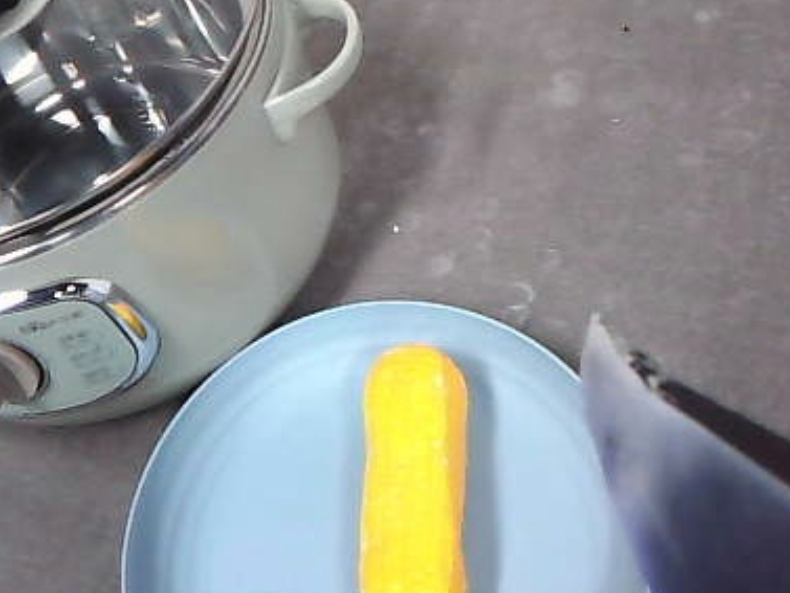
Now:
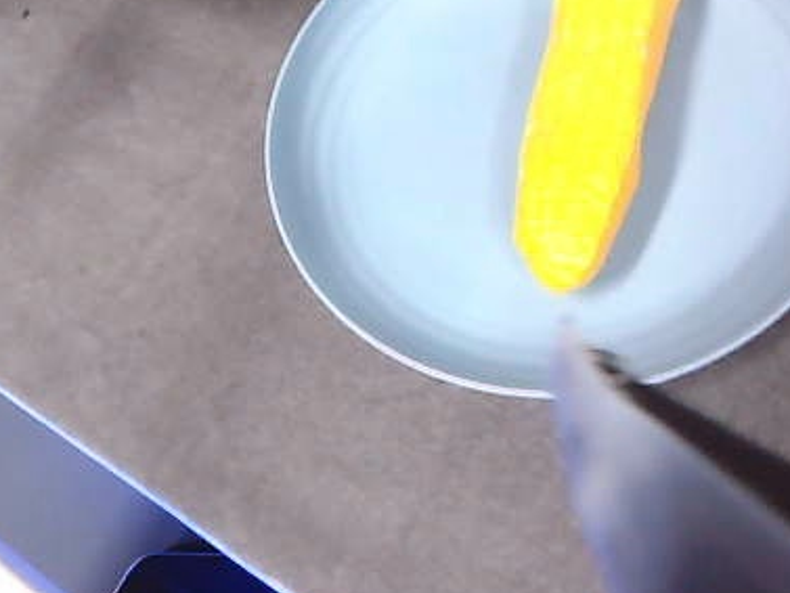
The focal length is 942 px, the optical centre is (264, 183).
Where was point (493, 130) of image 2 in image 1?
[335, 544]
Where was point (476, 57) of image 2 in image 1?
[309, 472]
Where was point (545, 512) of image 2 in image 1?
out of view
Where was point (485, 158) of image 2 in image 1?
[331, 574]
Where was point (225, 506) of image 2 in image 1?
out of view
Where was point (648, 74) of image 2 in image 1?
[454, 479]
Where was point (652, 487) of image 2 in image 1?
on the gripper
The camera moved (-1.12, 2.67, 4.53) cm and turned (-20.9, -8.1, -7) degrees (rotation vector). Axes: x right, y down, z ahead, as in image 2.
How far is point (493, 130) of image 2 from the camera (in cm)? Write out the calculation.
Same point in image 1: (335, 544)
Lens distortion: small
With the camera's turn undone = (335, 544) rotated by (20.9, 8.1, 7) degrees = (441, 201)
Disparity in y = 201 − 130 = 71 px
Pixels from centre = 201 − 183 = 18 px
Depth = (focal length × move down − pixels from centre × move ahead) / disparity = (942 × 2.67 − 18 × 4.53) / 71 = (2515.14 − 81.54) / 71 = 2433.6 / 71 = 34.3 cm
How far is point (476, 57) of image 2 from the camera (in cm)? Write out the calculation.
Same point in image 1: (309, 472)
Lens distortion: small
With the camera's turn undone = (309, 472) rotated by (20.9, 8.1, 7) degrees = (426, 133)
Disparity in y = 133 − 57 = 76 px
Pixels from centre = 133 − 183 = -50 px
Depth = (focal length × move down − pixels from centre × move ahead) / disparity = (942 × 2.67 − (-50) × 4.53) / 76 = (2515.14 − (-226.5)) / 76 = 2741.64 / 76 = 36.1 cm
